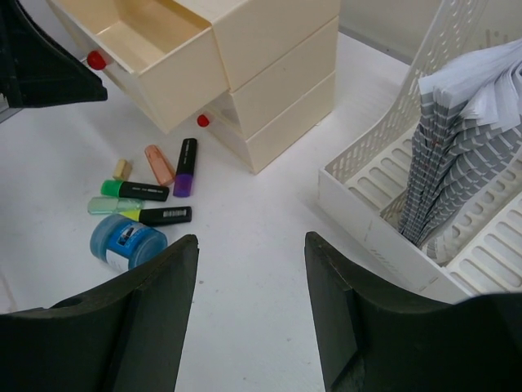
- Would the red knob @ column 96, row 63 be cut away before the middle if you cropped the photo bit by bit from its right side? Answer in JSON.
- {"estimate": "no"}
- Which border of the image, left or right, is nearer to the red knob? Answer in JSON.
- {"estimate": "left"}
